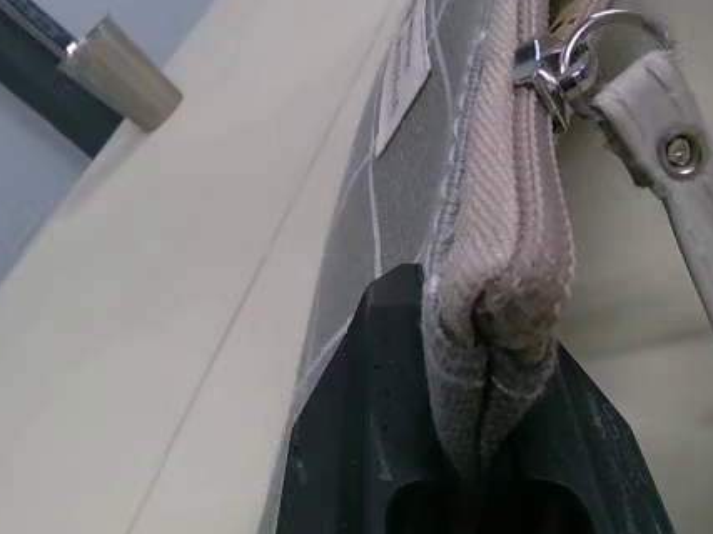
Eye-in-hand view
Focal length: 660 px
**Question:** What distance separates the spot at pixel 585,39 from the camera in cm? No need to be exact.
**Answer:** Around 8 centimeters.

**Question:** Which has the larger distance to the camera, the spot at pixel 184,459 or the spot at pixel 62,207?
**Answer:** The spot at pixel 62,207.

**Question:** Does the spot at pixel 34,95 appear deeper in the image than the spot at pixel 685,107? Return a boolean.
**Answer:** True

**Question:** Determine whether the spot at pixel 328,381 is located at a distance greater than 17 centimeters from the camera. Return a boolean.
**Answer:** False

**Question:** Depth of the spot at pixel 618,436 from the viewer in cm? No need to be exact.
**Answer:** Around 7 centimeters.

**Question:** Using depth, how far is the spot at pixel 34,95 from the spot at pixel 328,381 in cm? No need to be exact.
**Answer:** Around 95 centimeters.

